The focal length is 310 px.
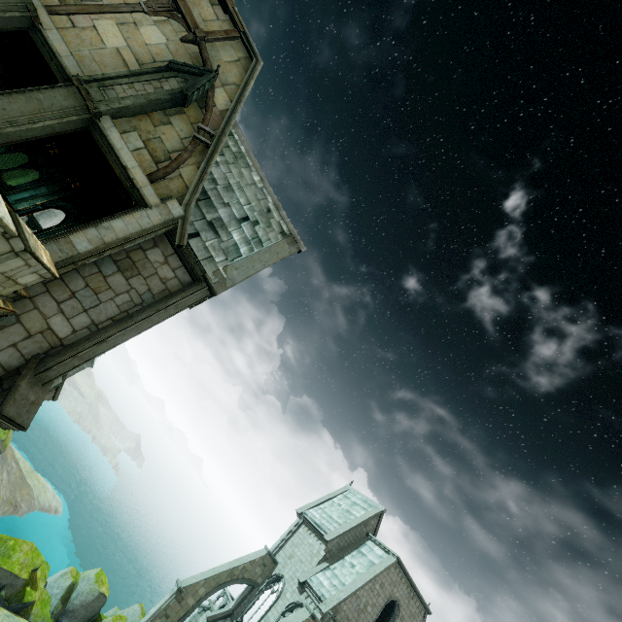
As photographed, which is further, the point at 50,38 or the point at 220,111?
the point at 220,111

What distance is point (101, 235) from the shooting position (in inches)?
325

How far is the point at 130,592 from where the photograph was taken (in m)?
76.0

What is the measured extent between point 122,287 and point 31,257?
3229 millimetres

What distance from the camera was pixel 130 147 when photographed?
9.09m

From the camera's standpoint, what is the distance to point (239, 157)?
12750 millimetres

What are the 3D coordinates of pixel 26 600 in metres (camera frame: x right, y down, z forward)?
(-16.11, 16.39, 17.62)

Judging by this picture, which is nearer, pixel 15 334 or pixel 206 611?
pixel 15 334

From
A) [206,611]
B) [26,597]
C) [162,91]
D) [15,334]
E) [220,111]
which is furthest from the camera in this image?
[206,611]

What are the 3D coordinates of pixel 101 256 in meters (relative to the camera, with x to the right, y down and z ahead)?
(-5.75, -1.51, 8.53)

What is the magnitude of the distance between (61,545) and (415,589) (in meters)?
47.0

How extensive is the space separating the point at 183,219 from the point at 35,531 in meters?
52.2

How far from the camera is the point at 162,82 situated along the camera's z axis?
9.31 meters

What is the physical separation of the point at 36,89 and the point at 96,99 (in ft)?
4.11

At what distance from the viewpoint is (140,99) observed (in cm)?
886

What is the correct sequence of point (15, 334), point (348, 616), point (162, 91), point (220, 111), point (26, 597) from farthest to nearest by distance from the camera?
point (348, 616) > point (26, 597) > point (220, 111) > point (162, 91) > point (15, 334)

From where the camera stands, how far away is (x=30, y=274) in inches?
256

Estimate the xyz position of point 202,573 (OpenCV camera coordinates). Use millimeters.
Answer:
(-8265, 20050, 23719)

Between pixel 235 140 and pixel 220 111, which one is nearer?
pixel 220 111

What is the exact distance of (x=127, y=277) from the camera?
8.98 meters

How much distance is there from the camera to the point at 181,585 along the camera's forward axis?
2252cm

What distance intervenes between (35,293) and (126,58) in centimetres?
735

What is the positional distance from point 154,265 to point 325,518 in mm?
28015
